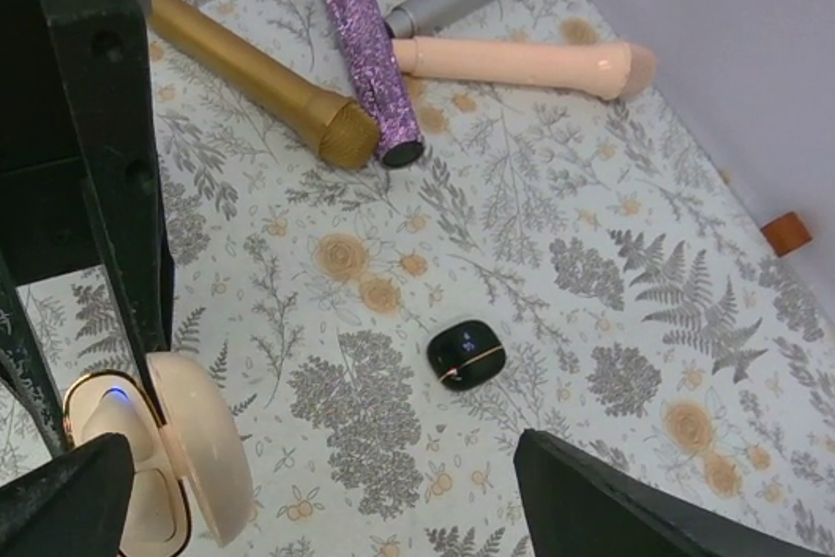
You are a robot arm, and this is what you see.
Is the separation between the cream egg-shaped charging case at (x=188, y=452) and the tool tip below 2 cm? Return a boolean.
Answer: false
